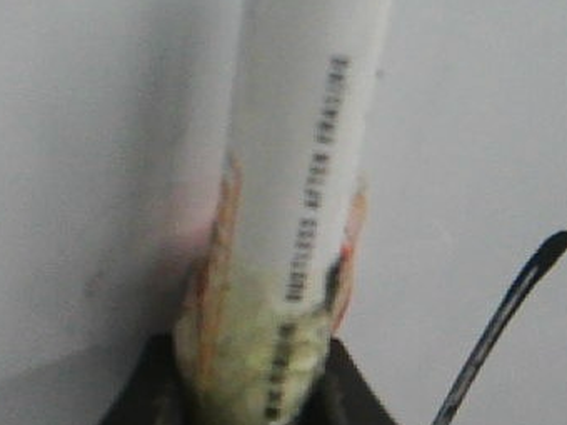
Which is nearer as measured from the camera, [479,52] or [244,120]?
[244,120]

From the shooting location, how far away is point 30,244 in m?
0.10

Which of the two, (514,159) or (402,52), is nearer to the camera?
(402,52)

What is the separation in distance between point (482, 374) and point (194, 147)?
0.282 ft

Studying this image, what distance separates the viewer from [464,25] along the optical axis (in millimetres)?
109

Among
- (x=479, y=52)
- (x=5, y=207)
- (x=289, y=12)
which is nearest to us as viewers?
(x=289, y=12)

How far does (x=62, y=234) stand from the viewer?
0.322 ft

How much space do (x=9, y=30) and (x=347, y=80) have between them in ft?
0.11

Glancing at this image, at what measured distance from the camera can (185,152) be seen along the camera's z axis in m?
0.10

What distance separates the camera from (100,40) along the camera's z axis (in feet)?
0.28

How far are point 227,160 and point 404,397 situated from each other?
0.09 m

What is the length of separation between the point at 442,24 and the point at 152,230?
0.152 feet

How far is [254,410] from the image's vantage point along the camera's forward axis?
0.09 m

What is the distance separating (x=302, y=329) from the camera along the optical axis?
0.09 meters

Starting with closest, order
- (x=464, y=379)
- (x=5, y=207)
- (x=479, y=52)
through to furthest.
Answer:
(x=5, y=207) < (x=479, y=52) < (x=464, y=379)

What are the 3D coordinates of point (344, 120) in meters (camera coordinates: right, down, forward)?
(0.006, -0.009, 0.078)

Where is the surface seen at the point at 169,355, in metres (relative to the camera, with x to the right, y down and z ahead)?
(-0.014, 0.018, 0.105)

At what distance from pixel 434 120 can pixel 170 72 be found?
4.3 centimetres

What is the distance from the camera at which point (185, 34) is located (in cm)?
9.0

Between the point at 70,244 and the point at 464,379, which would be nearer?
the point at 70,244

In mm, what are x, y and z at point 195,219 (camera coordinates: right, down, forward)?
(-11, 1, 106)

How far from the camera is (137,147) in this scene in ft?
0.31
